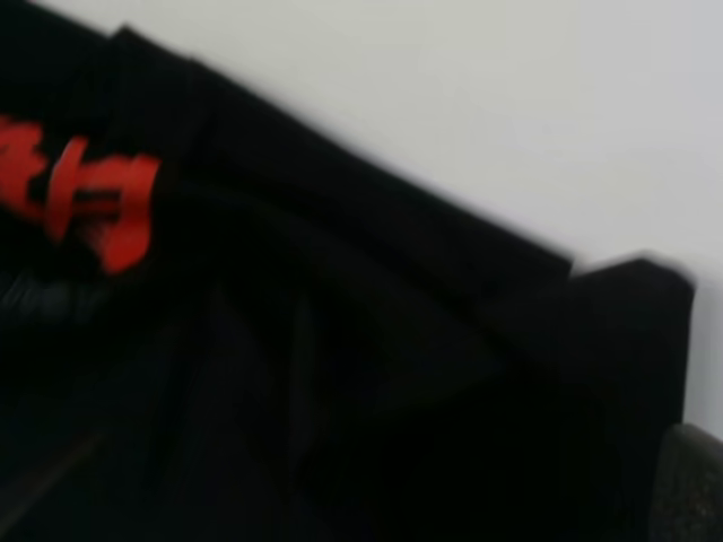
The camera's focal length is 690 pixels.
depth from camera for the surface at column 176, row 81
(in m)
Its depth is about 0.216 m.
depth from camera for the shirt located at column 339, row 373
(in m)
Its depth is about 0.225 m.
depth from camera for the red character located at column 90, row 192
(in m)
Its depth is about 0.213 m.
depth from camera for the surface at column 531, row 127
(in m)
Its depth is about 0.237 m.
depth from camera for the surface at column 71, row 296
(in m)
Its depth is about 0.213 m.
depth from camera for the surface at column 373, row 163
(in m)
Its depth is about 0.226 m.
